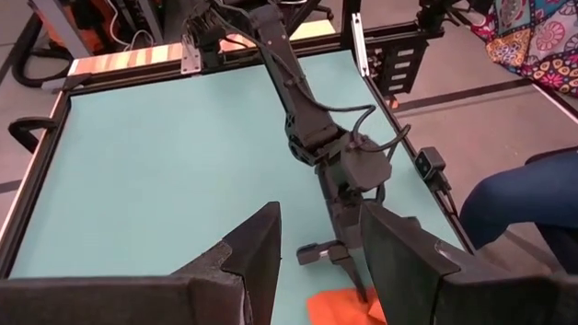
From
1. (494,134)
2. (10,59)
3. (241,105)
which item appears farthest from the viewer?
(10,59)

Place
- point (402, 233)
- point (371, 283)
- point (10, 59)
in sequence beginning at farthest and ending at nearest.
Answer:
point (10, 59) → point (371, 283) → point (402, 233)

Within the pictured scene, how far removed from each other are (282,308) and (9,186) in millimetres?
1850

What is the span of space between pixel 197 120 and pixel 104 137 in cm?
20.5

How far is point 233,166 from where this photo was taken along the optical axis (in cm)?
60.7

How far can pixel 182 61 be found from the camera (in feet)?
2.622

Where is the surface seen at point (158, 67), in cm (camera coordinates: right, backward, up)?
(-34.6, -79.3, 25.2)

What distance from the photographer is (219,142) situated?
0.648 m

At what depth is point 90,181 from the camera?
59.0 cm

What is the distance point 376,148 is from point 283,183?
24.9 centimetres

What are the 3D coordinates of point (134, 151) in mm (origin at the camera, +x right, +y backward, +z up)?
(-329, -636, 24)

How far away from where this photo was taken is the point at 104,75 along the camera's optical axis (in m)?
0.777

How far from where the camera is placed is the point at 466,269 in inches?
2.35

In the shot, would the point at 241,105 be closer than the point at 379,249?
No

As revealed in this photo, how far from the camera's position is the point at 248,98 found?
0.733 metres

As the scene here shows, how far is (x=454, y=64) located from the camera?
198.9 cm

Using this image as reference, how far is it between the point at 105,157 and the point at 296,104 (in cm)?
44.9

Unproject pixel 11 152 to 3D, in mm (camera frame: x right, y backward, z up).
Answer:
(-1598, -1716, 58)

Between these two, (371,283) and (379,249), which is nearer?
(379,249)

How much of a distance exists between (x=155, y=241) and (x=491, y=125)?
5.838ft

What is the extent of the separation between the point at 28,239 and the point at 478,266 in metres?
0.681

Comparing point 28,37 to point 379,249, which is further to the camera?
point 28,37

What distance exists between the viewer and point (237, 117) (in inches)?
27.27
